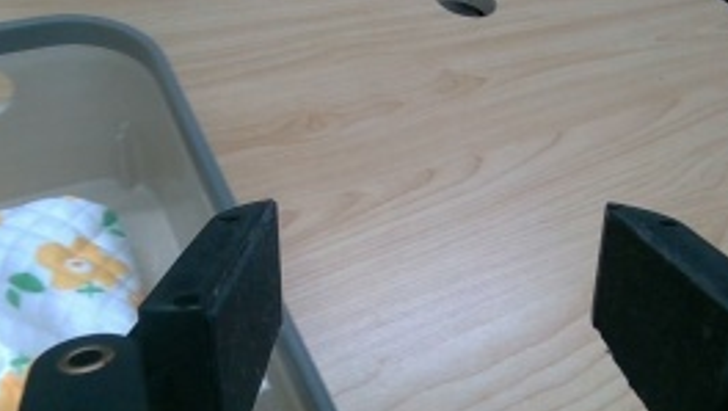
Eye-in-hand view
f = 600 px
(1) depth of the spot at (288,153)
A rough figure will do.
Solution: 33 cm
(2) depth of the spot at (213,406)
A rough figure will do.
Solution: 7 cm
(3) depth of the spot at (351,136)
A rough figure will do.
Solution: 35 cm
